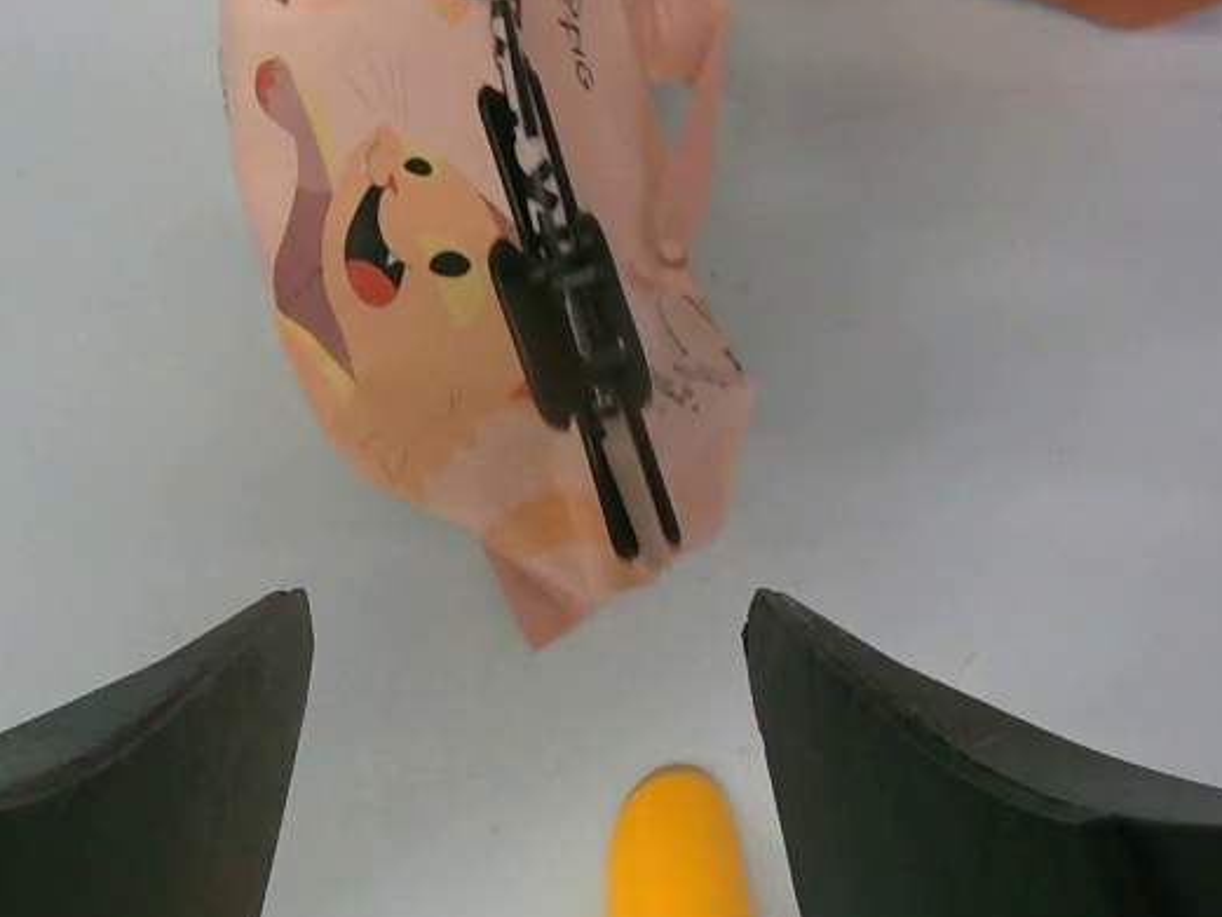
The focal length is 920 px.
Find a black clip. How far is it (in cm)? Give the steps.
Pixel: (561, 296)
Edge pixels: (492, 282), (605, 243)
Apparent size = √((605 - 492)² + (282 - 243)²) = 120 px
Actual size ≈ 2.2 cm
Depth = focal length × actual size / apparent size = 920 × 2.2 / 120 = 16.9 cm
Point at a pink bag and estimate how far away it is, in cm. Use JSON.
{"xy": [360, 62], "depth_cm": 22.1}
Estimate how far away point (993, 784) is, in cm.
7.4
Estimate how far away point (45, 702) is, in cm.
31.7
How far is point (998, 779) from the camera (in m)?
0.07
